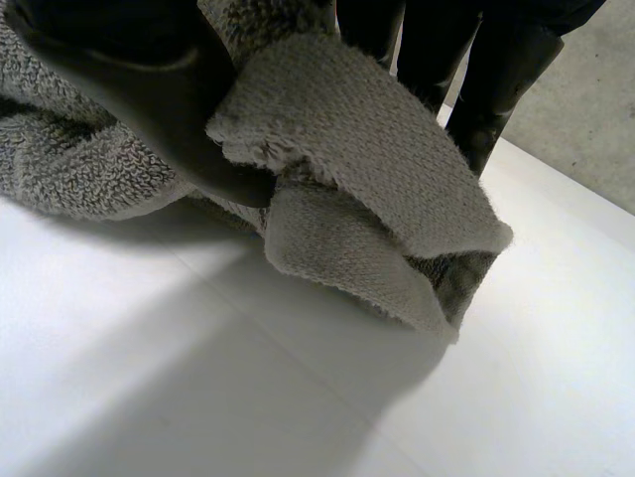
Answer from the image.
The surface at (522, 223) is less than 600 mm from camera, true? yes
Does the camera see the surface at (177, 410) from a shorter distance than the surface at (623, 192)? yes
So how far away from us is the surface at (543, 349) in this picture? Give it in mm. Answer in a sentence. The surface at (543, 349) sits about 210 mm away.
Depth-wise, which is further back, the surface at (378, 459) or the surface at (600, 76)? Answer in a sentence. The surface at (600, 76) is farther.
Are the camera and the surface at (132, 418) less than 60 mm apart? no
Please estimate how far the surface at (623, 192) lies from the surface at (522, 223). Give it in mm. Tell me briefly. Best guess: 303 mm.
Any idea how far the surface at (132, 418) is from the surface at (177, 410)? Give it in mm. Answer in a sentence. That's roughly 13 mm.
